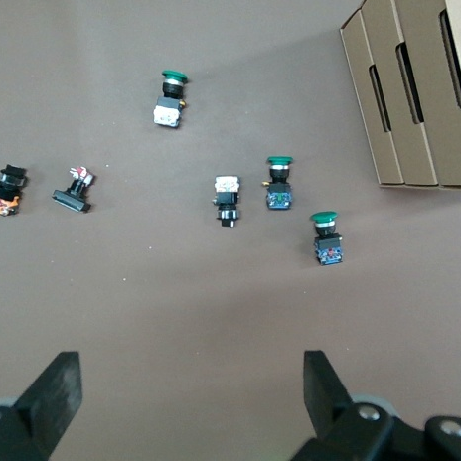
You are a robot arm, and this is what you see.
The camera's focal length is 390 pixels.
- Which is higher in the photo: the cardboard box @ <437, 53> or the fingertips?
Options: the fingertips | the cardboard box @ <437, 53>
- the cardboard box @ <437, 53>
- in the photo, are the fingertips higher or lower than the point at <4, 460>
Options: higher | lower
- higher
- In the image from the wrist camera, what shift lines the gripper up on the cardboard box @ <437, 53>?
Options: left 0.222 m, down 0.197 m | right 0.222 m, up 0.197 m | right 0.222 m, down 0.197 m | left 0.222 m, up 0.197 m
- right 0.222 m, up 0.197 m
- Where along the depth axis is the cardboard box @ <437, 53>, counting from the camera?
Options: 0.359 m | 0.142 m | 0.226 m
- 0.359 m
